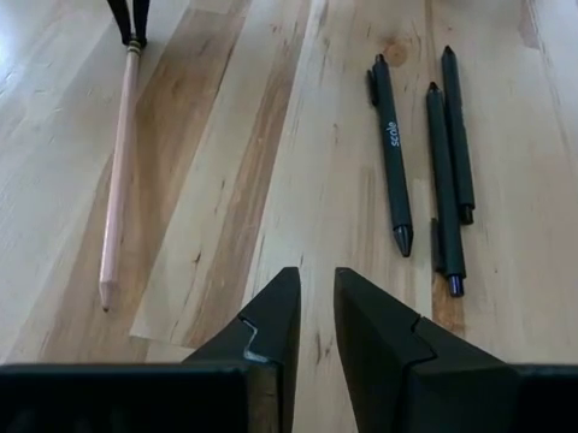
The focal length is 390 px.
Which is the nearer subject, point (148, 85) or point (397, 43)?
point (148, 85)

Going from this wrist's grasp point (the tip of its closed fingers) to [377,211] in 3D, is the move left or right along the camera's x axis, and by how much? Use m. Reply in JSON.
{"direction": "right", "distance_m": 0.036}

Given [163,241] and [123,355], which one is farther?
[163,241]

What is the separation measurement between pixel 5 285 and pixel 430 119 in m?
0.238

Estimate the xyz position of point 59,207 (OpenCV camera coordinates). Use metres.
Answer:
(-0.112, -0.004, 0.189)

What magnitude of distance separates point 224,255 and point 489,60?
0.237m

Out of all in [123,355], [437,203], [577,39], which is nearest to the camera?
[123,355]

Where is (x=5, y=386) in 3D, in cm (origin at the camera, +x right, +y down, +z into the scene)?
(-2.5, 1.5, 3.4)

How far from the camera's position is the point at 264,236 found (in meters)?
0.191

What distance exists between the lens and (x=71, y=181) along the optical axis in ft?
0.648

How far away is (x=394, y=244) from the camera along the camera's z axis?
19.4 cm

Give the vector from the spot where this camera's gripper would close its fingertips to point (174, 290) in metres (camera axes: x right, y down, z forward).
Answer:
(-0.060, 0.012, 0.061)

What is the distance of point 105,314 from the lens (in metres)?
0.162

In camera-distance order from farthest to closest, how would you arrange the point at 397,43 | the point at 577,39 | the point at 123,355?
1. the point at 577,39
2. the point at 397,43
3. the point at 123,355

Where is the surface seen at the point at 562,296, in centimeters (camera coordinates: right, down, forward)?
(13.3, 3.9, 18.8)

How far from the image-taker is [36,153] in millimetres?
205

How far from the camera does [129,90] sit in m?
0.230

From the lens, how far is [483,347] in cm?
16.9

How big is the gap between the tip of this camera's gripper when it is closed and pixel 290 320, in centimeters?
3.7

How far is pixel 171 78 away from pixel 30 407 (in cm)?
23.6

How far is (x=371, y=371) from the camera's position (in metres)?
0.074

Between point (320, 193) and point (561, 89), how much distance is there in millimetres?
198

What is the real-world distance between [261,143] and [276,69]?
6.5 centimetres

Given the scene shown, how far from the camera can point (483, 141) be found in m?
0.237

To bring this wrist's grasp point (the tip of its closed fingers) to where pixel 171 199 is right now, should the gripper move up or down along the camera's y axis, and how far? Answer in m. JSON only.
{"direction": "up", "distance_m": 0.029}

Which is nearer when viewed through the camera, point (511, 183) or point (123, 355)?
point (123, 355)

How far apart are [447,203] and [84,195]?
0.185 meters
